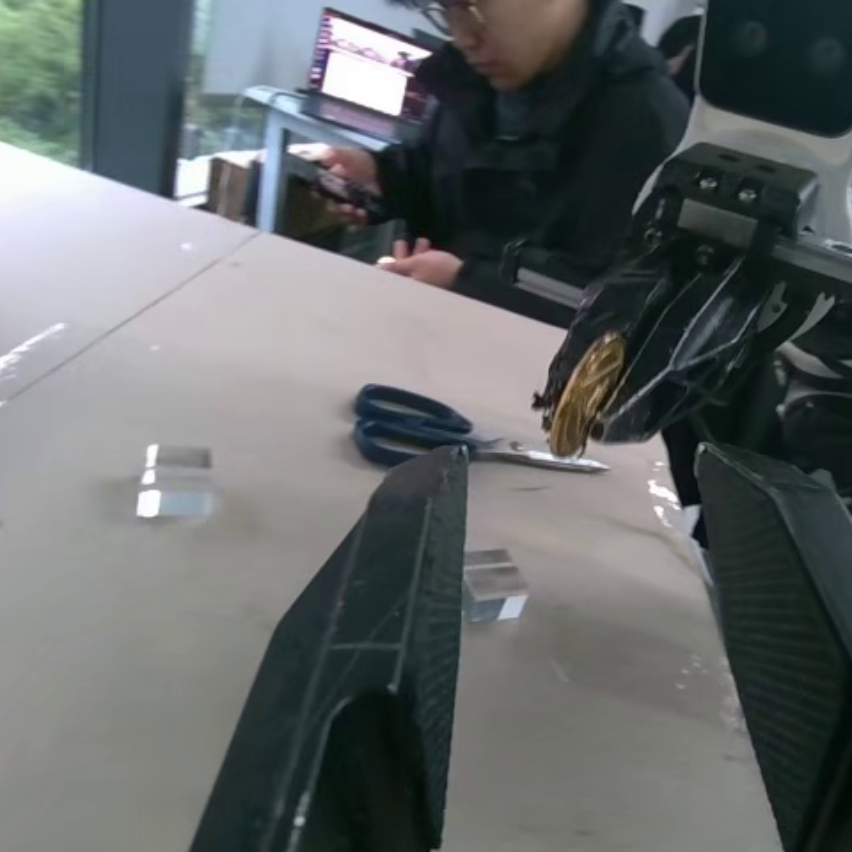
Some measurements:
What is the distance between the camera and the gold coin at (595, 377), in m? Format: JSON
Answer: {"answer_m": 0.144}
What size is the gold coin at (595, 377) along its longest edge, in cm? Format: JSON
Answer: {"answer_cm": 2.8}
